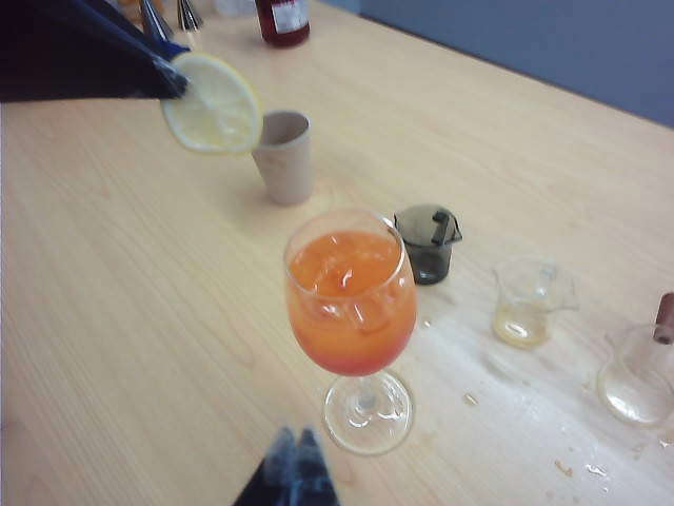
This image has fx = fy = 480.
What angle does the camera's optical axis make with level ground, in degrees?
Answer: about 48 deg
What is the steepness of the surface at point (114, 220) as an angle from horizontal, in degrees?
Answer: about 0 deg
